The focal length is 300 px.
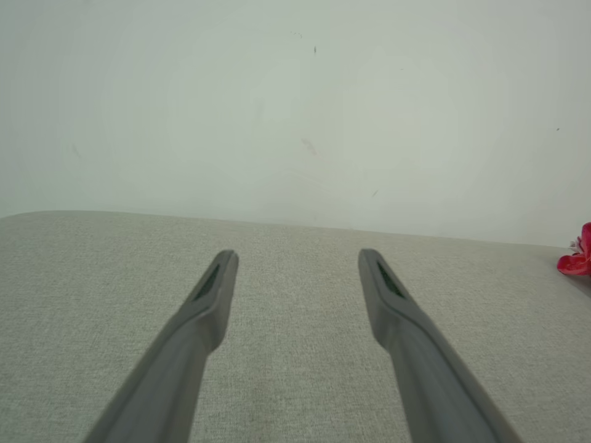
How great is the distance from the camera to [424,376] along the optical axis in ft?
0.207

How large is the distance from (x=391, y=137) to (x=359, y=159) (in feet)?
0.246

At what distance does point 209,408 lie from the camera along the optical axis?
7.29 inches

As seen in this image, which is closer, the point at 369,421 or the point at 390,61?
the point at 369,421

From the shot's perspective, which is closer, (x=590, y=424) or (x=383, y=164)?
(x=590, y=424)

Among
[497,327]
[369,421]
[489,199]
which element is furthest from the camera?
[489,199]

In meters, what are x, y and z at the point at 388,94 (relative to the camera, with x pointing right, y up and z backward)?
(0.171, 0.234, -0.553)

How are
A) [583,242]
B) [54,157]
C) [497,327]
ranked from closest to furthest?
[497,327] < [583,242] < [54,157]

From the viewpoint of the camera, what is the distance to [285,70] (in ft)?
1.664

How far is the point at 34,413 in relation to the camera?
0.535 feet

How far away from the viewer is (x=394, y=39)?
0.512 m

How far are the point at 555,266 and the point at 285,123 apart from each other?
0.490 meters

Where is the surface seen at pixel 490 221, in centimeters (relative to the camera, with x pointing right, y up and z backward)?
(46.7, -0.1, -72.7)

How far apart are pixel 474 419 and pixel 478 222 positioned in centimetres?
78.3

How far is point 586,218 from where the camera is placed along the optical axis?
0.769 m

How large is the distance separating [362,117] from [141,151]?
1.342ft

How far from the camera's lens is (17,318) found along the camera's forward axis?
0.217 metres

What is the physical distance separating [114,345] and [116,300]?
0.048 m

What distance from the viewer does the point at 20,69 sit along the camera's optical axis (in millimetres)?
447

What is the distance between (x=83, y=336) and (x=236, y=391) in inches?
4.69

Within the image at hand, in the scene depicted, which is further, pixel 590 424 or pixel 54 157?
pixel 54 157

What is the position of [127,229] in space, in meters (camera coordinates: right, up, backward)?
(-0.201, -0.010, -0.355)

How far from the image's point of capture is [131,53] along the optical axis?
1.515 feet
